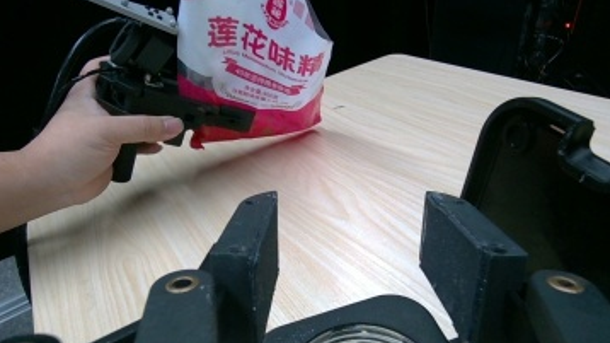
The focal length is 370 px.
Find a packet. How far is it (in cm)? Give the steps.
Location: (253, 40)
Edge pixels: (178, 70), (326, 70)
Size in pixels = 326 - 178 = 148 px
Physical size ≈ 13.5 cm
Distance = focal length * physical size / size in pixels = 370 * 13.5 / 148 = 33.8 cm
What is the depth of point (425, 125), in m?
0.433
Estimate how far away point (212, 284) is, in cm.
6.7
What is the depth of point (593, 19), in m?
1.506
